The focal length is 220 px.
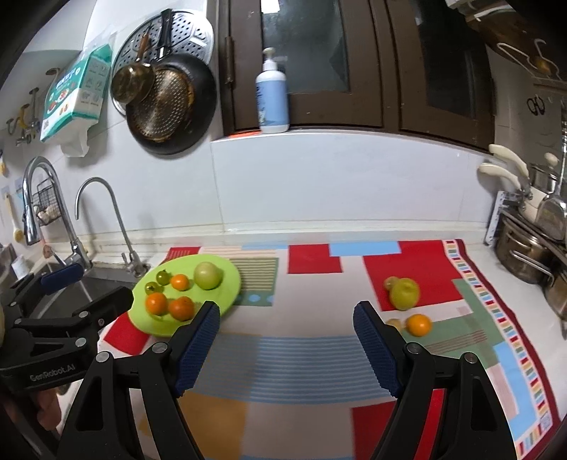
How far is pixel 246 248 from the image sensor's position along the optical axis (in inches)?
18.76

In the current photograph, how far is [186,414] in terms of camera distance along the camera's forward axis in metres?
0.175

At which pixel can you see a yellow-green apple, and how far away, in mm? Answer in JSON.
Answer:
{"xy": [404, 293], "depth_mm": 286}

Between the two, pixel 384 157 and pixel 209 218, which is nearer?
pixel 384 157

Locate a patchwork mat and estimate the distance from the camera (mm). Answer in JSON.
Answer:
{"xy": [312, 354], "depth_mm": 257}

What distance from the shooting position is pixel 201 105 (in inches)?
12.99

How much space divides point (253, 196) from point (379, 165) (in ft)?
0.896

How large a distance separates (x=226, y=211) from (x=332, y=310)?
1.013 ft

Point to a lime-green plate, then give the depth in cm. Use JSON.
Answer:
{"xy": [227, 283], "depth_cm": 37.4}

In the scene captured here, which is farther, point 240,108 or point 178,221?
point 178,221

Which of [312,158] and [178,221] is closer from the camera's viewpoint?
[312,158]

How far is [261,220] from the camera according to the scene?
47.9 cm

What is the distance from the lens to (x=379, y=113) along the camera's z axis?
15.83 inches

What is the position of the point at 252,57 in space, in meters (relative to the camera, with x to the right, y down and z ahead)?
(-0.077, -0.418, 0.351)

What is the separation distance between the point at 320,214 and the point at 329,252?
84 millimetres

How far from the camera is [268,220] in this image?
47.9cm

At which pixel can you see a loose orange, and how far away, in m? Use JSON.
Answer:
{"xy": [418, 325], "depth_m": 0.248}

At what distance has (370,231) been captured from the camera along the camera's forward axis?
0.457m

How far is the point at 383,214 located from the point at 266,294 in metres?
0.307

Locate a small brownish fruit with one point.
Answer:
[390,282]

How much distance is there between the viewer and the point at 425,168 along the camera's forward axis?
1.286 ft

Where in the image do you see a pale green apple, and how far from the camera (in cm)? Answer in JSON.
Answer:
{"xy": [208, 275], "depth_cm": 35.9}

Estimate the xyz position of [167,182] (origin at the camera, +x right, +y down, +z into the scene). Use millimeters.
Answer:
(-276, -143, 439)
